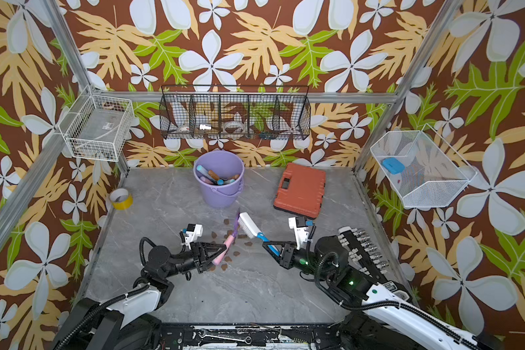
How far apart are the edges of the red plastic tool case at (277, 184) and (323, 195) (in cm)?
20.5
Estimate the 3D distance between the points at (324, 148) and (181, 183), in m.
0.714
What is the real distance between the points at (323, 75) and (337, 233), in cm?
61.1
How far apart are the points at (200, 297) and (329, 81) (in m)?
0.916
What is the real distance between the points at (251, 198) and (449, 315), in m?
0.764
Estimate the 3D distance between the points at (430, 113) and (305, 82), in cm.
42.5
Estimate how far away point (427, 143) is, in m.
0.805
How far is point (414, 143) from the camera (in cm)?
86.9
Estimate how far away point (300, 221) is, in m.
0.675
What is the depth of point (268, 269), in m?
0.911
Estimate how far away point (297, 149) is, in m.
1.172
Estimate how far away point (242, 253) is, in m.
0.950
